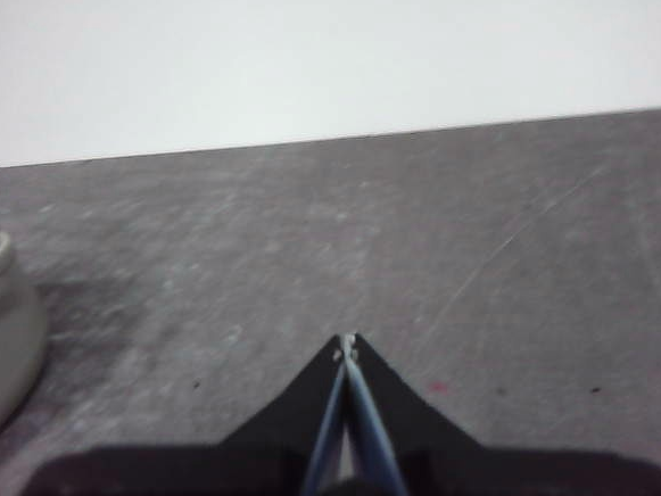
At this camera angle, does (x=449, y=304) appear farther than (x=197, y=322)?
No

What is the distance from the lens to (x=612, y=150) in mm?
586

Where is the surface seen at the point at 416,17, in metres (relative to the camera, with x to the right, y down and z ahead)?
(0.117, -0.311, 0.691)

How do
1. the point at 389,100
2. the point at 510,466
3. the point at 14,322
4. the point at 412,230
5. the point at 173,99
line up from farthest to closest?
the point at 173,99, the point at 389,100, the point at 412,230, the point at 14,322, the point at 510,466

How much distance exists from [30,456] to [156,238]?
0.28m

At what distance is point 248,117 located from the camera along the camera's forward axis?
2.630ft

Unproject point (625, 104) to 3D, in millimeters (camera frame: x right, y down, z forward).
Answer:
(408, -200, 702)

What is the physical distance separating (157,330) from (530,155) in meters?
0.46

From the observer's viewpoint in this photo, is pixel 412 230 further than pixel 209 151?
No

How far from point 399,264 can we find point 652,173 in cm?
29.7

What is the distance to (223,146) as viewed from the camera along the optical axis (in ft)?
2.73

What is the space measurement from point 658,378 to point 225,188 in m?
0.51

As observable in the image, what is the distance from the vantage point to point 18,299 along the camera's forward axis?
13.46 inches

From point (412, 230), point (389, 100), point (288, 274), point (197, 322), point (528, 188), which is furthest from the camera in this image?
point (389, 100)

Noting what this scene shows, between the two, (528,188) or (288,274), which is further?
(528,188)

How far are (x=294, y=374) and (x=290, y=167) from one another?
407 millimetres

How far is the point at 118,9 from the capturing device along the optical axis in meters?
0.75

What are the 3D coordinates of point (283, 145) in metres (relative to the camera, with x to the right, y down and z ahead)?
(-0.072, -0.160, 0.796)

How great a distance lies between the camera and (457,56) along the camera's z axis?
70.7 centimetres

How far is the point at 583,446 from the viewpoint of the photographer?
0.26 m

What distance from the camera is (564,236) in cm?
43.9

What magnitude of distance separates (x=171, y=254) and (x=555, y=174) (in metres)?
0.41

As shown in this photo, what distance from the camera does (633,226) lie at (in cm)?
43.6
